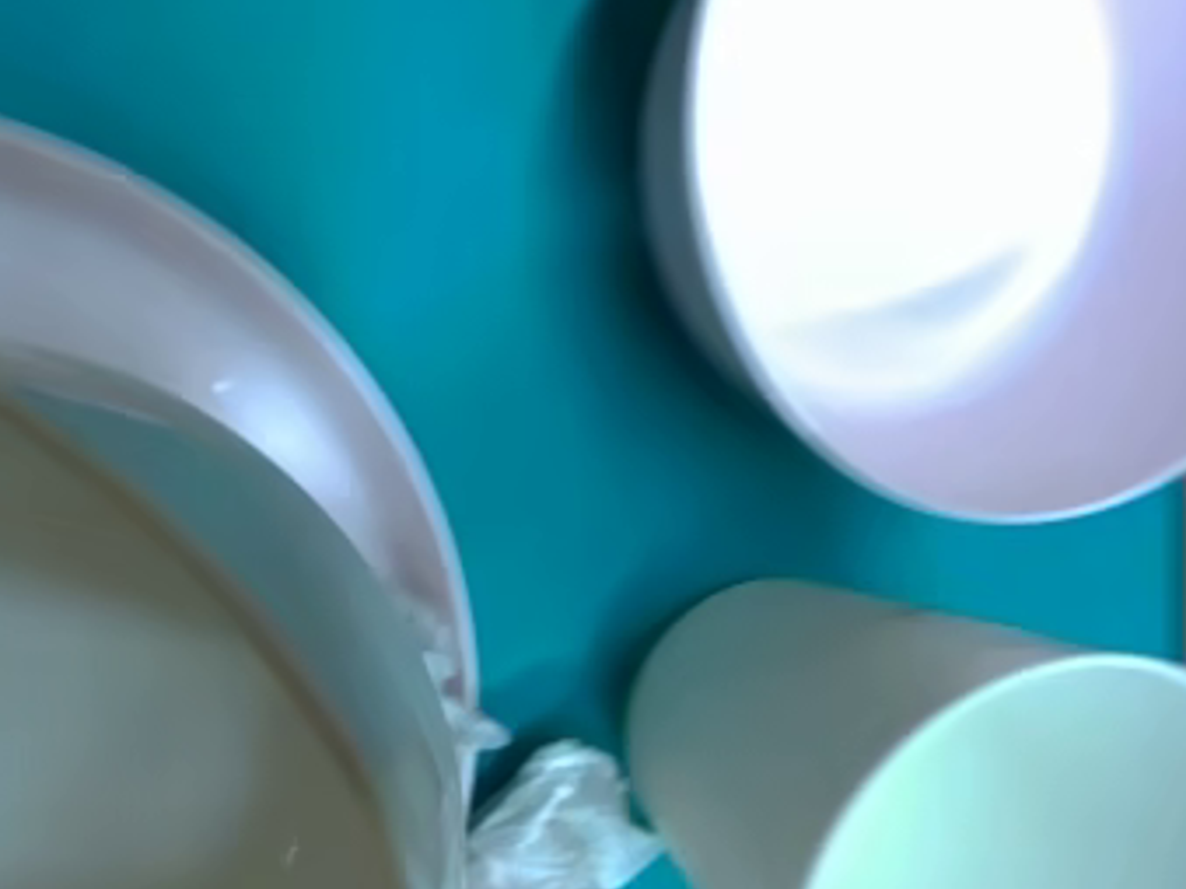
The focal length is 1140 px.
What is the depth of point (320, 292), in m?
0.189
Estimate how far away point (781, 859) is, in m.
0.148
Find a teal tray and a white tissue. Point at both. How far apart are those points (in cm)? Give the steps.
Teal tray: at (372, 96), depth ≈ 18.3 cm
White tissue: at (558, 845), depth ≈ 19.6 cm
Gap across the image ≈ 12.8 cm
Depth gap = 19.6 − 18.3 = 1.3 cm
Total distance = √(gap across the image² + depth gap²) = √(12.8² + 1.3²) = 12.9 cm
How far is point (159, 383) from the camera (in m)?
0.177
